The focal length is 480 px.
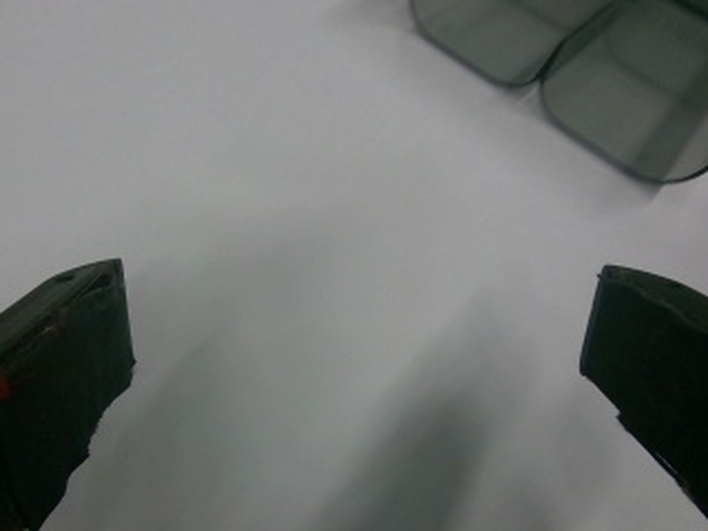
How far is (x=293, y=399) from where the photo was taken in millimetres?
111

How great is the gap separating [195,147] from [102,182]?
0.029m

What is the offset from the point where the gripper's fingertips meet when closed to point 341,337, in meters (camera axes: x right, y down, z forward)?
(-0.003, 0.011, 0.008)

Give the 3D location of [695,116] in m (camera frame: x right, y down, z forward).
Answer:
(0.135, -0.060, 0.203)

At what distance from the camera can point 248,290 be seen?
0.123 metres

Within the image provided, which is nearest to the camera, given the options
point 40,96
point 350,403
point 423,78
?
point 350,403

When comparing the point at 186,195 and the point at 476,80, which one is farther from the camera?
the point at 476,80

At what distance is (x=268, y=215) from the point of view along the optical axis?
136 mm

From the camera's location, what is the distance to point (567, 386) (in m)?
0.129

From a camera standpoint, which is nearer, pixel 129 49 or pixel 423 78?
pixel 129 49

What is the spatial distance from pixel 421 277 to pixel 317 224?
3.3cm

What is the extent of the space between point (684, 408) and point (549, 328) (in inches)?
2.49

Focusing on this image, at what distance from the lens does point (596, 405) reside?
0.129 metres

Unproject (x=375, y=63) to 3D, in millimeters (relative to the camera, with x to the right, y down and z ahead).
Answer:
(7, -76, 180)

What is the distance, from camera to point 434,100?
17.6 cm

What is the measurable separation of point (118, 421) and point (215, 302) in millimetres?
35

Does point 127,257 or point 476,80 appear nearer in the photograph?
point 127,257

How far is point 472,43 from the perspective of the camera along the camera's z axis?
0.652 ft

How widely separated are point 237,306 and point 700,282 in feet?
0.467

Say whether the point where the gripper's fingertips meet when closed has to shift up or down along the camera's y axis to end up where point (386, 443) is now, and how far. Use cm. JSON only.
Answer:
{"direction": "down", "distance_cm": 3.3}

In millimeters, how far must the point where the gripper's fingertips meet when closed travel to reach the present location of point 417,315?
24

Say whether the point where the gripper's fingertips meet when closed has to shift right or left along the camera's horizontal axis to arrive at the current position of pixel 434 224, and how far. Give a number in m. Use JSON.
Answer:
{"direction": "right", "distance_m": 0.024}

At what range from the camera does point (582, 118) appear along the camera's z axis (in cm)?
18.7

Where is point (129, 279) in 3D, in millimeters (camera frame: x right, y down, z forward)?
(-57, 4, 118)

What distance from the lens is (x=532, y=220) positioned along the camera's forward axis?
0.156 m

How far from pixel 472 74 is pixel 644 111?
0.070m

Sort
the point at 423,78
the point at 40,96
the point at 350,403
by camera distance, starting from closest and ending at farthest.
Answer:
the point at 350,403 < the point at 40,96 < the point at 423,78
